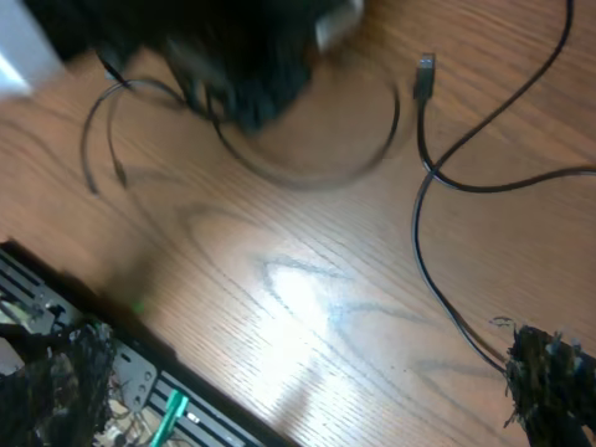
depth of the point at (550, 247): 0.350m
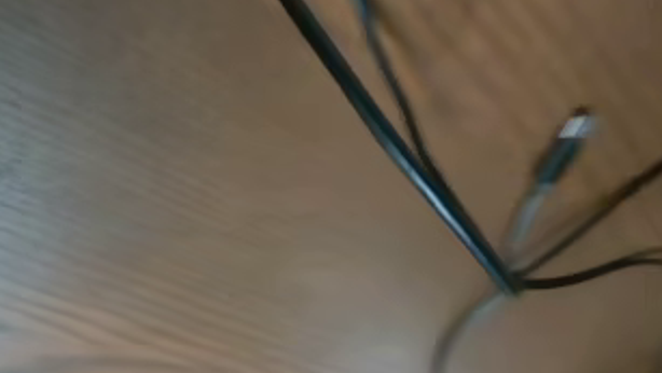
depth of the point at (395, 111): 0.312m
